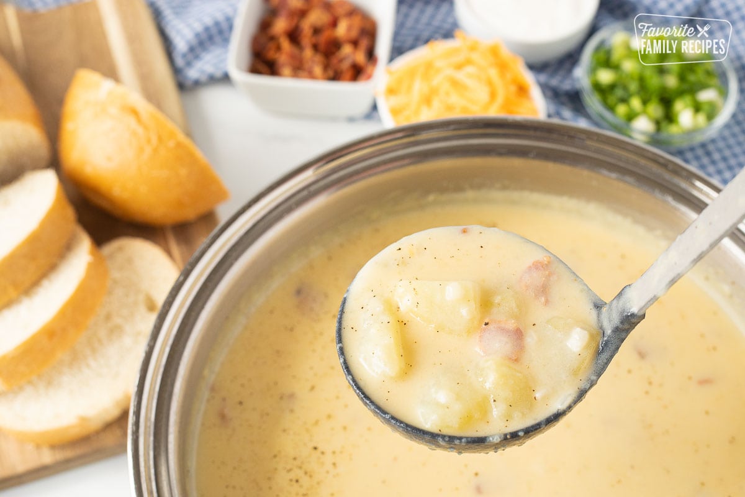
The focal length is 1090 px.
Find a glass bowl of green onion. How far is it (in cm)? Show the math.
Pixel: (653, 90)
Opposite edges: (577, 66), (731, 114)
Size in pixels = √((731 - 577)² + (114 - 66)²) = 161 px
True size ≈ 9.6 cm
Depth = focal length × true size / size in pixels = 1090 × 9.6 / 161 = 65.0 cm
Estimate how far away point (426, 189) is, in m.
0.558
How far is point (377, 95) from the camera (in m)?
0.629
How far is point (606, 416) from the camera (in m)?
0.506
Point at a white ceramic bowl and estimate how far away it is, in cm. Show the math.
Pixel: (416, 53)
Opposite edges: (377, 83), (540, 88)
Size in pixels = √((540 - 377)² + (88 - 83)²) = 163 px
True size ≈ 9.4 cm
Depth = focal length × true size / size in pixels = 1090 × 9.4 / 163 = 62.9 cm
